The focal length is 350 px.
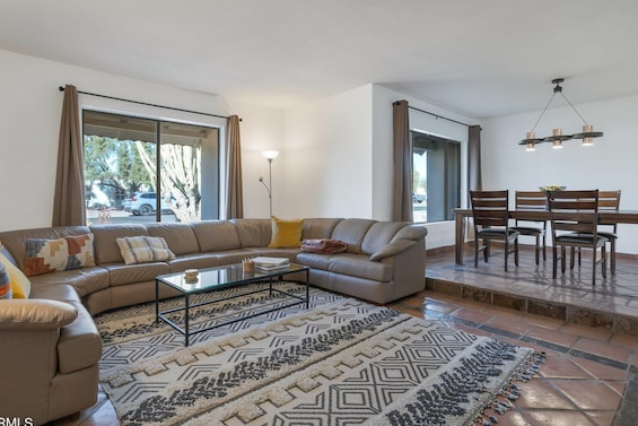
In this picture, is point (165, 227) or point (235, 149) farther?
point (235, 149)

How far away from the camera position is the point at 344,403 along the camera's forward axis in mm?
1869

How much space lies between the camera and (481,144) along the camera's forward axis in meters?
6.92

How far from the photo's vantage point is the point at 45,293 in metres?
2.47

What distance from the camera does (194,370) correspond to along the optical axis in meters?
2.20

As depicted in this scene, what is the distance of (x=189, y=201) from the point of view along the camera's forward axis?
198 inches

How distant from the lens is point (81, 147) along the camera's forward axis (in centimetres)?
388

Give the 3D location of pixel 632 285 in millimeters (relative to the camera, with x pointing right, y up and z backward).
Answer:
(3296, -754, -3732)

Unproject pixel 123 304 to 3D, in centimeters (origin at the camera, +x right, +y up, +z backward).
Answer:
(-185, -86, -328)

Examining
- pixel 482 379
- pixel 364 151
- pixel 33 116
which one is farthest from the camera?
pixel 364 151

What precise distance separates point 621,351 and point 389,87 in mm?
3777

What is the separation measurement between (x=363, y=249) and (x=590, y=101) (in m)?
4.58

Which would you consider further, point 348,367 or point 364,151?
point 364,151

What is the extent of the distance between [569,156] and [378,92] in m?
3.67

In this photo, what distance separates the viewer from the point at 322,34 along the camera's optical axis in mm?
3153

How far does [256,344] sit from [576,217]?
362 cm

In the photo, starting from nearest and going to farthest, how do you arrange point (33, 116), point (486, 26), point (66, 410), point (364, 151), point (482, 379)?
1. point (66, 410)
2. point (482, 379)
3. point (486, 26)
4. point (33, 116)
5. point (364, 151)

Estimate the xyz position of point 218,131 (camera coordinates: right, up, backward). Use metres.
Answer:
(-1.55, 1.26, -5.31)

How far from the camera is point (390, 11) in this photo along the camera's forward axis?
9.10 ft

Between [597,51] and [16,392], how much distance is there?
5.30 m

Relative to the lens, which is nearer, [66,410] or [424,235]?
[66,410]

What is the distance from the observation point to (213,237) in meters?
4.51

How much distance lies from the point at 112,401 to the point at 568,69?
5355mm
